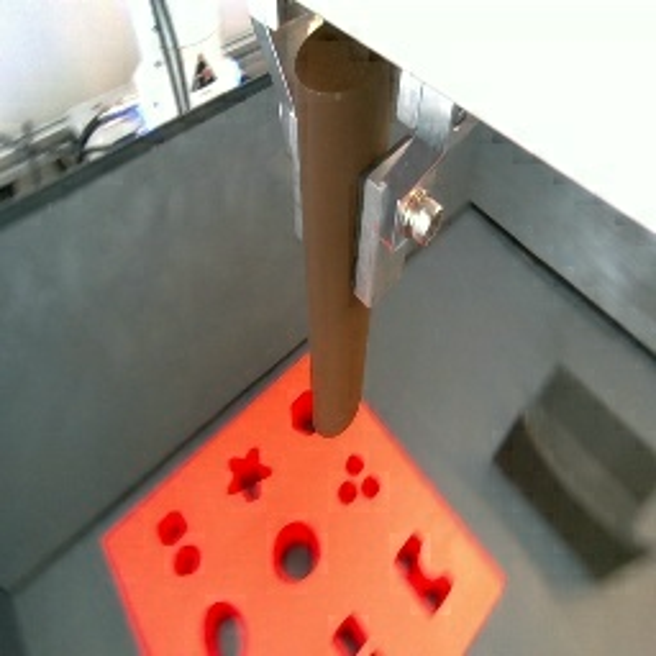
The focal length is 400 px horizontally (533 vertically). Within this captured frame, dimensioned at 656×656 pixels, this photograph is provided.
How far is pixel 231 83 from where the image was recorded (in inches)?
23.09

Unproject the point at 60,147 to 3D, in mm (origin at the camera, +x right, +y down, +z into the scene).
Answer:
(-450, -238, 687)

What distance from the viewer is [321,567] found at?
31.7 cm

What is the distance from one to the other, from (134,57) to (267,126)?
53.2 cm

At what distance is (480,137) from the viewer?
1.904 ft

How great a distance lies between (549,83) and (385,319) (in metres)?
0.437

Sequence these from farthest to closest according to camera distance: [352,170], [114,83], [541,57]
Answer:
[114,83]
[352,170]
[541,57]

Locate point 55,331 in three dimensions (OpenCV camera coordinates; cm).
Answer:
(-23.6, 0.1, 35.5)

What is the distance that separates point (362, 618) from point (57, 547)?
0.925 ft

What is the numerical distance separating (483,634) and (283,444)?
21.0cm

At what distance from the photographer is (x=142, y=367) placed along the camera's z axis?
0.390 m

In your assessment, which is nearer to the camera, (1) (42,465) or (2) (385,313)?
(1) (42,465)

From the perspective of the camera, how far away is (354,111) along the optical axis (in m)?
0.106

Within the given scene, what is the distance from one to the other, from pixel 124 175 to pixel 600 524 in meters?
0.475

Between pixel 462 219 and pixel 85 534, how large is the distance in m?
0.544

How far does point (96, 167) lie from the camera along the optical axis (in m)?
0.370

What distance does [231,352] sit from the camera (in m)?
0.432

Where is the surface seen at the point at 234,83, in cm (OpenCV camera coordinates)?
(-12.8, -27.8, 59.7)

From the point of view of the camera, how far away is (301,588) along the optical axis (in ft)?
1.016

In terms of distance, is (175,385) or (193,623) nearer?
(193,623)

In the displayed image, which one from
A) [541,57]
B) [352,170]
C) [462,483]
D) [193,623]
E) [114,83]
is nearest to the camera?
[541,57]

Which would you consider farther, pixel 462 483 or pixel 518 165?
pixel 518 165

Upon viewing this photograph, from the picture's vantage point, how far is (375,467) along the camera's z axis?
355 millimetres
